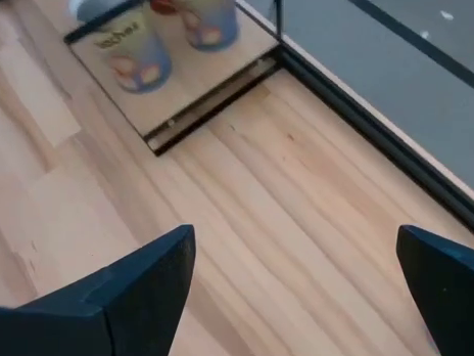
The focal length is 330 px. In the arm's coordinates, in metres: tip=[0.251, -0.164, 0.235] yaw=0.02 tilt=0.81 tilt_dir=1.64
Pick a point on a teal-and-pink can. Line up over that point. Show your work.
Teal-and-pink can: pixel (207, 9)
Going straight down, the gripper lands at: (293, 307)
Offset right in the image ≈ -0.082 m
Offset up in the image ≈ 0.282 m
Image right, in the arm's axes = (cos(yaw), sin(yaw)) = (cos(0.02), sin(0.02)) = (1.000, 0.020)
Image up, in the arm's axes = (-sin(yaw), cos(yaw)) = (-0.020, 1.000)
Move = offset right × image right + offset up × image up = -0.082 × (1.000, 0.020) + 0.282 × (-0.020, 1.000) = (-0.088, 0.280) m
Goal = tip + move = (0.251, -0.164) + (-0.088, 0.280) = (0.163, 0.116) m
Length of the move = √((-0.088)² + 0.280²) = 0.294 m
Lined up to begin with (within 0.02 m)? 0.294 ≥ 0.02, so no
